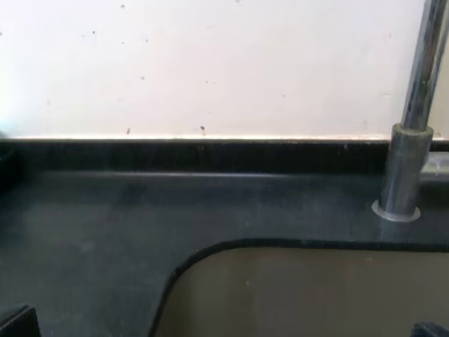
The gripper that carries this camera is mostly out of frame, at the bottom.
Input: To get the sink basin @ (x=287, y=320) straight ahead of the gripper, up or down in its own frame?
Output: down
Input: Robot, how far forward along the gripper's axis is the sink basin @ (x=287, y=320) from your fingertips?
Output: 8.9 inches
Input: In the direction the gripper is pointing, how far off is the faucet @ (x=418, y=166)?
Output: 10.9 inches
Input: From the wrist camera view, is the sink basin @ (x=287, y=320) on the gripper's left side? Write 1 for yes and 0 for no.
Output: 0
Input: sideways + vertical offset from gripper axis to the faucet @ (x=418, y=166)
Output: 7.3 inches right, 2.7 inches down
